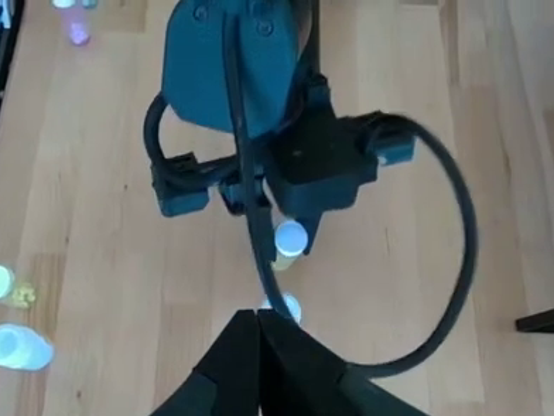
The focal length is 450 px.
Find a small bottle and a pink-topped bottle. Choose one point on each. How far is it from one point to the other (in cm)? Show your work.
Small bottle: pixel (16, 347), depth ≈ 34.8 cm
Pink-topped bottle: pixel (75, 29), depth ≈ 49.1 cm
Offset in the image plane ≈ 31.7 cm
Depth offset = 49.1 - 34.8 = 14.3 cm
Straight-line distance = sqrt(offset in the image plane^2 + depth offset^2) = sqrt(31.7^2 + 14.3^2) = 34.8 cm
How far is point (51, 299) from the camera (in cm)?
42.2
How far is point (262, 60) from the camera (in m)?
0.194
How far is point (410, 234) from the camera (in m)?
0.430
